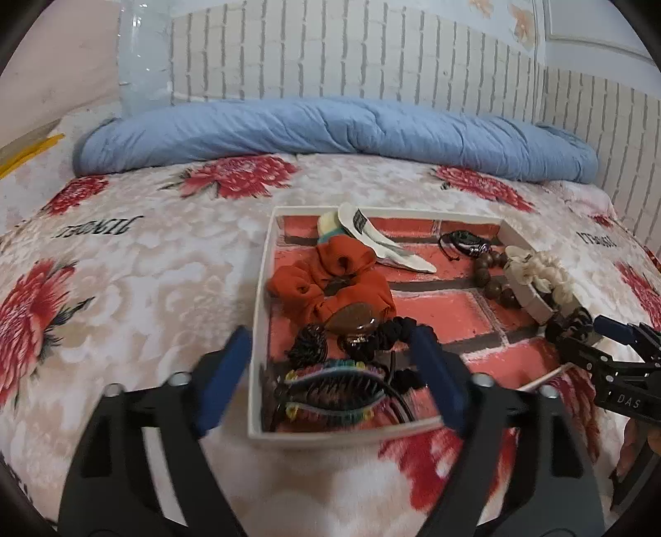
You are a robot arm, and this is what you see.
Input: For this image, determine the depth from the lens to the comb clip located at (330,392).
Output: 130 mm
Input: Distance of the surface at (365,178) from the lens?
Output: 477 mm
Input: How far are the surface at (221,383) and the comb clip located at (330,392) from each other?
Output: 73 mm
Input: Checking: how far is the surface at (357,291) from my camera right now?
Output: 185 mm
